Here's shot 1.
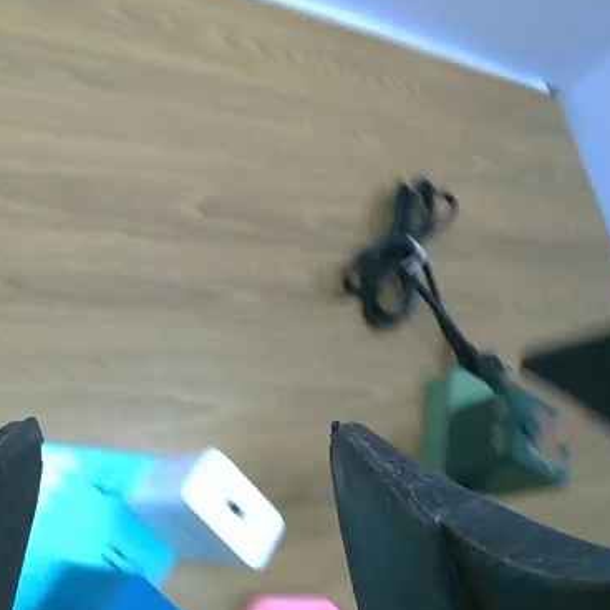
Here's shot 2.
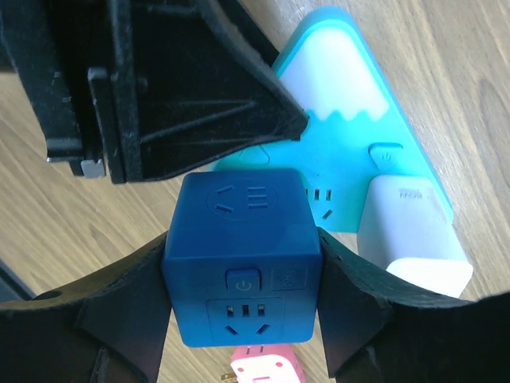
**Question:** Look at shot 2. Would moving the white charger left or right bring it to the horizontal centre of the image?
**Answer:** left

